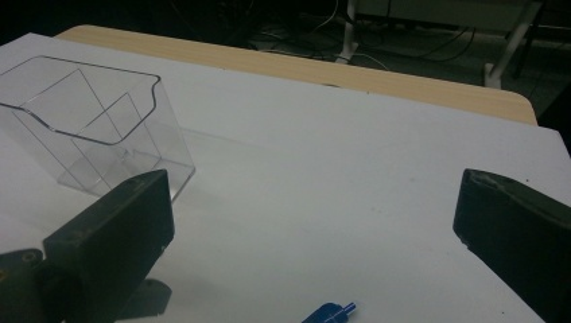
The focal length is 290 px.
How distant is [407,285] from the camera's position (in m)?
0.203

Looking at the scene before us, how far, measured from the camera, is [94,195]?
269 mm

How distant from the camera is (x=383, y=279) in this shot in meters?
0.207

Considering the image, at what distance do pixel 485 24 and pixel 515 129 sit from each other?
131.2 cm

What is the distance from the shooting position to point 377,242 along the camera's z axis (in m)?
0.226

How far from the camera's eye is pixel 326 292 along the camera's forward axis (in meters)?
0.203

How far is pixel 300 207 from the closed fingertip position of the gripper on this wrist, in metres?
0.142

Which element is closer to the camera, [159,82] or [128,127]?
[159,82]

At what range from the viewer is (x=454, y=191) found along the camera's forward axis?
25.4 cm

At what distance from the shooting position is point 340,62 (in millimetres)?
1575

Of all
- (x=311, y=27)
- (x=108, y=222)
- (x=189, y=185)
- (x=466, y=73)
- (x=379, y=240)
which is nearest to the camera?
(x=108, y=222)

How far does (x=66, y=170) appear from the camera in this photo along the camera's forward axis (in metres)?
0.247

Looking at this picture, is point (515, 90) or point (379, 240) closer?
point (379, 240)

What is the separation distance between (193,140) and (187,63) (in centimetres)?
16.9

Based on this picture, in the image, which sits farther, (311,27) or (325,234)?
(311,27)

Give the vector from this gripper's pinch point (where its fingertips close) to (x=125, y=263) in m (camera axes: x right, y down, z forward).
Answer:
(-0.045, 0.017, -0.046)

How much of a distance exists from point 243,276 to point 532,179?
0.264m

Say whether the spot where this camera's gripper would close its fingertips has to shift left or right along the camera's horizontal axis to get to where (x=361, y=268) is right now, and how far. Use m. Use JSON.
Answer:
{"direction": "right", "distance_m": 0.047}

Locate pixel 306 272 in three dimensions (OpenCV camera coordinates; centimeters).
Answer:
(1.6, 8.1, 21.3)

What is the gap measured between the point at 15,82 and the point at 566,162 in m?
0.482

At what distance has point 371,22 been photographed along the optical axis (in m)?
1.837

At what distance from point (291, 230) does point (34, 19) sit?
1291 millimetres

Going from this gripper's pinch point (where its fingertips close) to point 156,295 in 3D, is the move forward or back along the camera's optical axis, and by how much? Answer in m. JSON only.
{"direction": "forward", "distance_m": 0.036}

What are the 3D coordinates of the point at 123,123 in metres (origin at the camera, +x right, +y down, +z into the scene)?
(-0.132, -0.031, 0.239)

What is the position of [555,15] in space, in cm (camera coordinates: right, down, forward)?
(135.1, -72.7, 145.9)

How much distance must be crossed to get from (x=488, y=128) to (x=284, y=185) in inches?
8.79

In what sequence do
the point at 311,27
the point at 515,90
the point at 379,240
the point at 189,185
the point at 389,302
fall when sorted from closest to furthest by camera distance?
1. the point at 389,302
2. the point at 379,240
3. the point at 189,185
4. the point at 515,90
5. the point at 311,27
